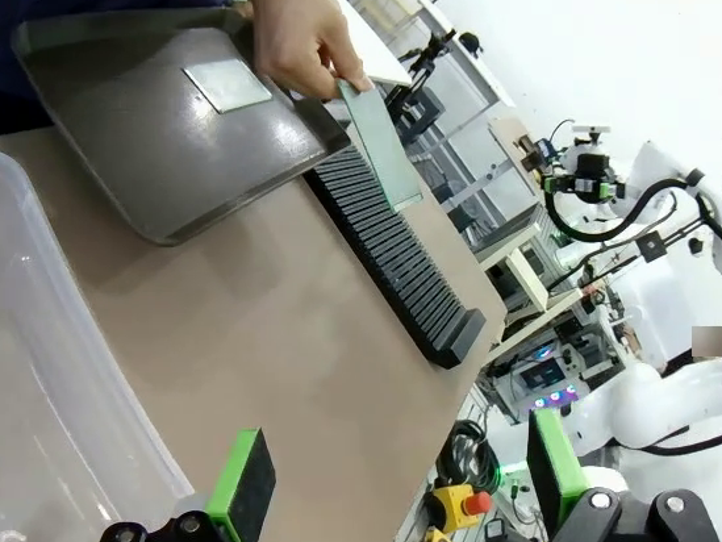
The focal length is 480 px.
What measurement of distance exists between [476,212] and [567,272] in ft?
4.97

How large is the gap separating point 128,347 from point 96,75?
0.30 m

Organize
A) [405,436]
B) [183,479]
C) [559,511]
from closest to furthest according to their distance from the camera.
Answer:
[559,511]
[183,479]
[405,436]

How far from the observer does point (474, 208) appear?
148.73 inches

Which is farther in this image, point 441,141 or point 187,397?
point 441,141

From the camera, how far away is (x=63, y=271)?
0.27m

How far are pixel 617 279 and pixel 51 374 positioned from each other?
272.6 cm

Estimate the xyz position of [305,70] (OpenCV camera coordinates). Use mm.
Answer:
(-54, -191, 426)

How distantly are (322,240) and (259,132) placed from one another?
0.595ft

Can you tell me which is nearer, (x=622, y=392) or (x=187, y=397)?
(x=187, y=397)

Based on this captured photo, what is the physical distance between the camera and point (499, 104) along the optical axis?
381.3 centimetres

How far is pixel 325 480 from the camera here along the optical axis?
1.542 feet

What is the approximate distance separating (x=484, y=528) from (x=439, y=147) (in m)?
3.65

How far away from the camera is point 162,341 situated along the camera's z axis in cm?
41.8

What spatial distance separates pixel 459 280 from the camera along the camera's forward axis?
0.96 meters

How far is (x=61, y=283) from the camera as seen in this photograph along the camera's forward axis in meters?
0.27

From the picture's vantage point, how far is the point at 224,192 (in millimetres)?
516

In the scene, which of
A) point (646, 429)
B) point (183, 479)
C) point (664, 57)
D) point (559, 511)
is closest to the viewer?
point (559, 511)

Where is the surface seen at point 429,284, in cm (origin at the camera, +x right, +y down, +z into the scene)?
(11.8, 2.4, 81.9)

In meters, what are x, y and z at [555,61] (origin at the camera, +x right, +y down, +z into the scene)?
(1.697, -1.885, 3.718)

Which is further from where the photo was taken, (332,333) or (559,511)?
(332,333)

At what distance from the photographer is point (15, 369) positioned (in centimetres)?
29.7

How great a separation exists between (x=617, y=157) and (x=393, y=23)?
2304 millimetres
